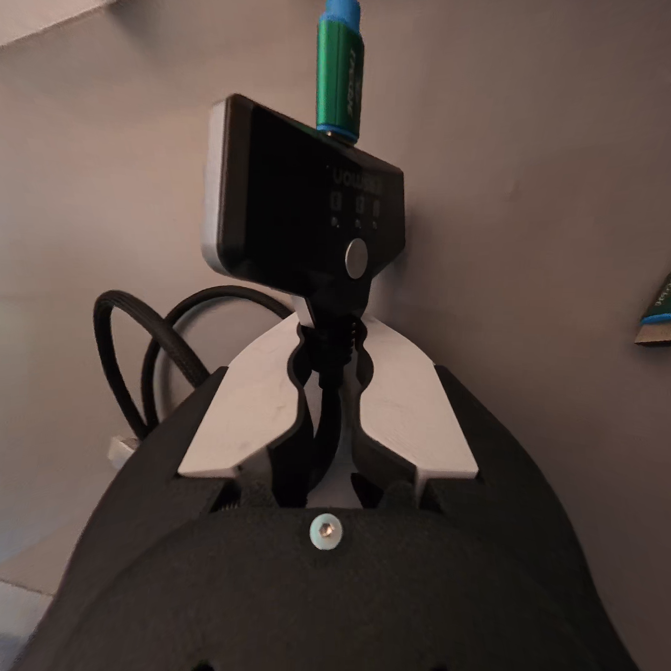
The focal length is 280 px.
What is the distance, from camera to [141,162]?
7.60 inches

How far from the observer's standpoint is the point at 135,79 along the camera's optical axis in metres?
0.19

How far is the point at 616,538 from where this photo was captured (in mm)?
126

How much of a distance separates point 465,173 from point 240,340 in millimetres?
154

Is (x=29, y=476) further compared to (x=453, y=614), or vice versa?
(x=29, y=476)

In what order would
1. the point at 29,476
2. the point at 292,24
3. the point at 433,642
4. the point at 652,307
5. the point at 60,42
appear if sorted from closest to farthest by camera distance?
the point at 433,642, the point at 652,307, the point at 292,24, the point at 60,42, the point at 29,476

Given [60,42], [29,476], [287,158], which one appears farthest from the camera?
[29,476]

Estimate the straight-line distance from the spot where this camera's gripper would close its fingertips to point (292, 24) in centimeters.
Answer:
17.1

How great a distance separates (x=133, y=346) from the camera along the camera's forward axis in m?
0.20

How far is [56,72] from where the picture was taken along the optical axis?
0.21m

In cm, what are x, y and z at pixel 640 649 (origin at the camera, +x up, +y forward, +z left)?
(-13.9, 12.4, -13.5)

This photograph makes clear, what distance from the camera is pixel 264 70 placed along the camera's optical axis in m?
0.17

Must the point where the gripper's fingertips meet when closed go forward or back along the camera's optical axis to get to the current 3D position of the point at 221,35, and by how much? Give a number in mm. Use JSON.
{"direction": "forward", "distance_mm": 29}

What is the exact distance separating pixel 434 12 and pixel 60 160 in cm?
26.9

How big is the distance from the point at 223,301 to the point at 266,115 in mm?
127

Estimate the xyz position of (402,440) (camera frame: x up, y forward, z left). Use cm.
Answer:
(-2.6, 7.0, -1.7)

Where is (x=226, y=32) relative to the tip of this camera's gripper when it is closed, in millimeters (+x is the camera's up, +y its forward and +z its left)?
(177, 27, 66)

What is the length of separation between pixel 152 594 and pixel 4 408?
0.33m

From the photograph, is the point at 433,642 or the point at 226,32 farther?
the point at 226,32

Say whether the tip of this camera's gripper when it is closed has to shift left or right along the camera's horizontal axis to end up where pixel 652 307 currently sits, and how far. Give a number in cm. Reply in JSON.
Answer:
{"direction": "right", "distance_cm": 13.3}

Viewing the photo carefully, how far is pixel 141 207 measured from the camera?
0.637 feet

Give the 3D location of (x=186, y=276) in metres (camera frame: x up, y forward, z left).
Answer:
(0.039, 0.186, 0.098)

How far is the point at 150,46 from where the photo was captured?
188mm

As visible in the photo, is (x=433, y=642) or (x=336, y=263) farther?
(x=336, y=263)

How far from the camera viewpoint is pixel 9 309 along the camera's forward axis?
23.5 cm

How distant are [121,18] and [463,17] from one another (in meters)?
0.23

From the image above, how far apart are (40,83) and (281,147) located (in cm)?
29.6
